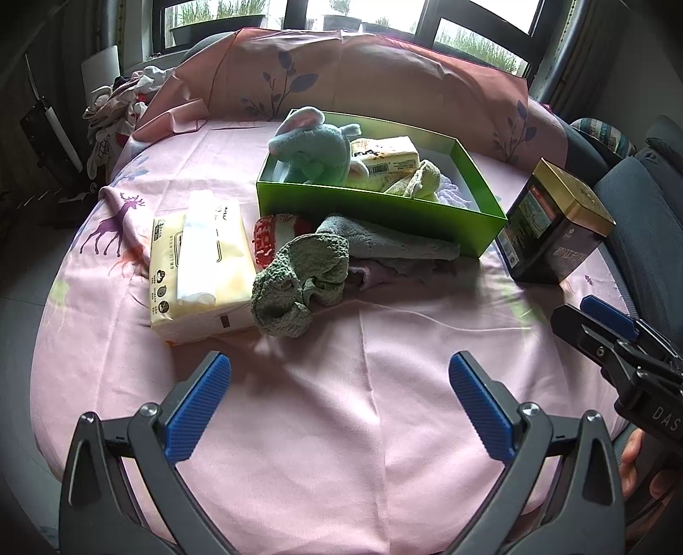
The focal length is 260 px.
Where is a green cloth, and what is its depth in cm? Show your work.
Position in the image: (311, 267)
Edge pixels: (255, 322), (348, 243)
Size in pixels = √((348 - 255)² + (322 - 243)²) = 122 px
Physical size ≈ 8.7 cm
Distance from the camera = focal length · physical size / size in pixels = 260 · 8.7 / 122 = 18.5 cm
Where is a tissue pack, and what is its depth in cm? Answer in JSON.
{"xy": [179, 322], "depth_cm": 16.2}
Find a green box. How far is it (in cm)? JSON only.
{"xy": [470, 228], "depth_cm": 26.4}
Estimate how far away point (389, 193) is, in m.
0.258
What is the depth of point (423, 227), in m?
0.266
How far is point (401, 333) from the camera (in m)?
0.232
